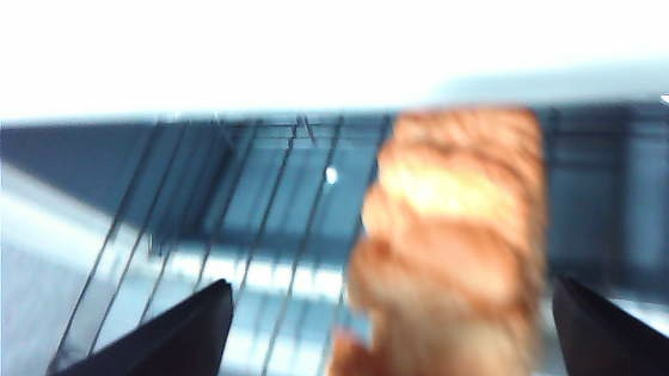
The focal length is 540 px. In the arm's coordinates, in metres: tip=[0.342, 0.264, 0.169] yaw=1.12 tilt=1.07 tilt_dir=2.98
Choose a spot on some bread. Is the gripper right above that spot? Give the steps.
Bread: pixel (448, 275)
Going straight down, the gripper lands at: (428, 320)
Error right in the picture ≈ 0.007 m
Error up in the picture ≈ 0.011 m
Picture right, in the arm's axes = (cos(yaw), sin(yaw)) = (cos(1.12), sin(1.12)) = (0.436, 0.900)
Picture up, in the arm's axes = (-sin(yaw), cos(yaw)) = (-0.900, 0.436)
Move = error right × picture right + error up × picture up = 0.007 × (0.436, 0.900) + 0.011 × (-0.900, 0.436) = (-0.007, 0.011) m
New position = tip + move = (0.342, 0.264) + (-0.007, 0.011) = (0.335, 0.275) m
Distance to move = √((-0.007)² + 0.011²) = 0.013 m
Lined up (within 0.02 m)? 0.013 < 0.02, so yes
